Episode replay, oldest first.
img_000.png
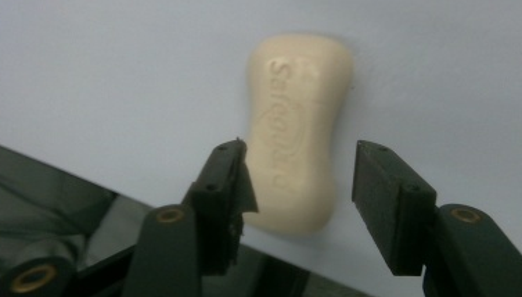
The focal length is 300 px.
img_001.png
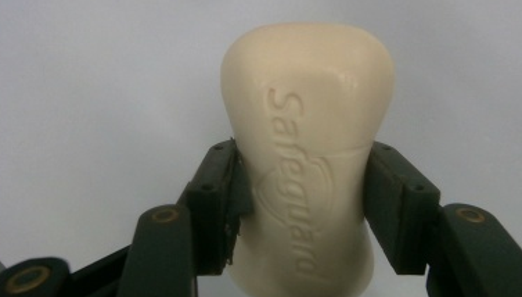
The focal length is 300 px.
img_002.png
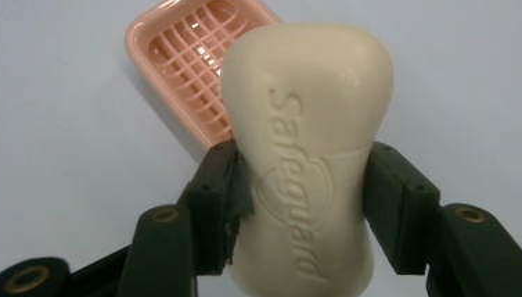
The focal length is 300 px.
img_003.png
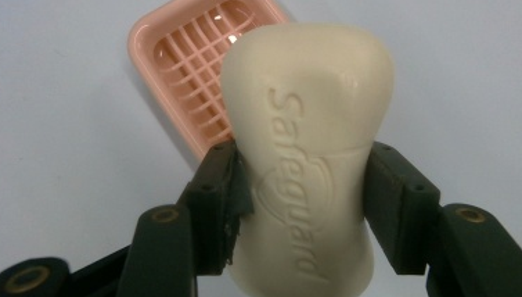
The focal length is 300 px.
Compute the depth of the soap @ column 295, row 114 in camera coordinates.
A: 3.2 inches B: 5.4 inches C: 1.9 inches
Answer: A
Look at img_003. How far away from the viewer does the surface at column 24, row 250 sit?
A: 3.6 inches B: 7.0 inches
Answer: B
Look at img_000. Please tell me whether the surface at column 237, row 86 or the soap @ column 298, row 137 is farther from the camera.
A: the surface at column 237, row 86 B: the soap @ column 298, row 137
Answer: A
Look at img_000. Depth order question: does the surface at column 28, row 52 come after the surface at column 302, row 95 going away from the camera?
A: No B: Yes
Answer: B
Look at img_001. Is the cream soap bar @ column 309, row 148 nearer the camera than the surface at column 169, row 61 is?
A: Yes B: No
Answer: A
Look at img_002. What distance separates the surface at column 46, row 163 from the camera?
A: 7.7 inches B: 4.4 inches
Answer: A
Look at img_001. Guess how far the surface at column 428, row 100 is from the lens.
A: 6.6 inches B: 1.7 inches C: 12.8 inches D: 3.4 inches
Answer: A
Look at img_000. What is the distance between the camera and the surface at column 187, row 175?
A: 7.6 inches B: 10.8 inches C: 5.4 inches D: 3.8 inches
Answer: A
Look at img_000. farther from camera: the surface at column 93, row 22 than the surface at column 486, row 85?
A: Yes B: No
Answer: A
